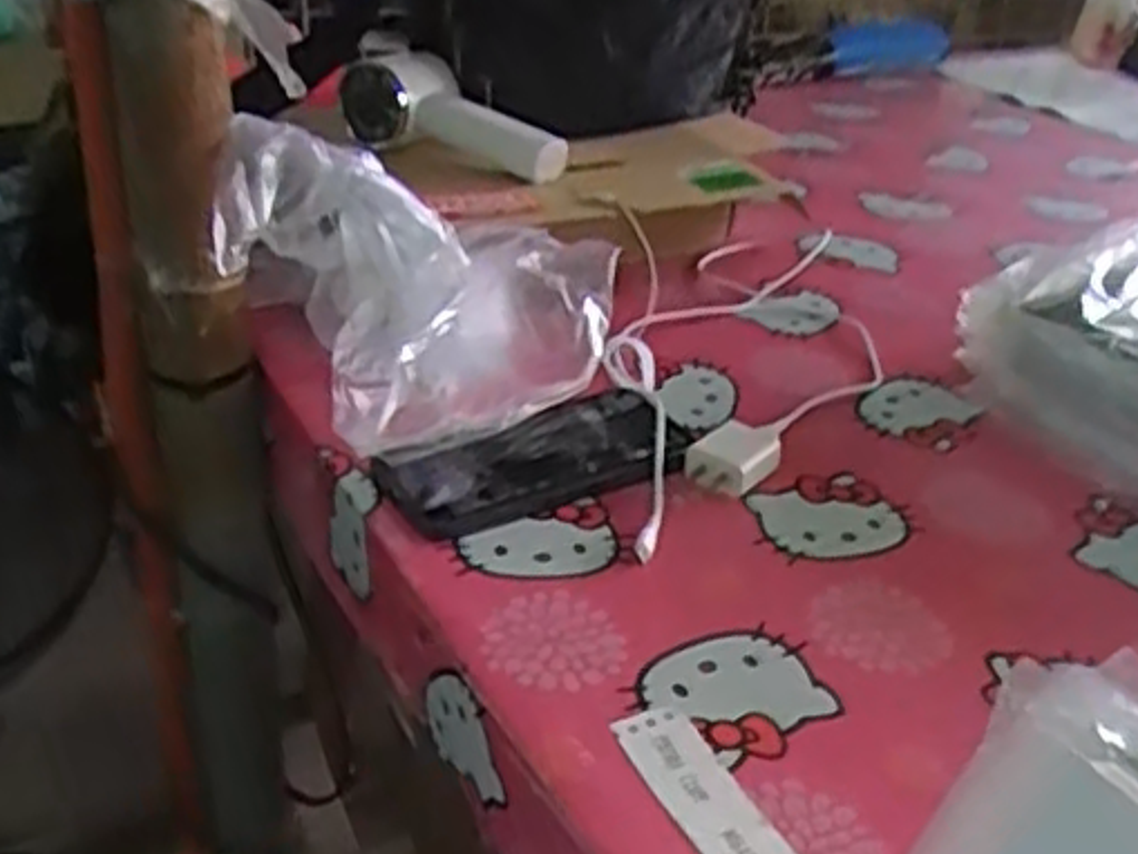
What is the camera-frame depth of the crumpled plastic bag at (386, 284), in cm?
71.2
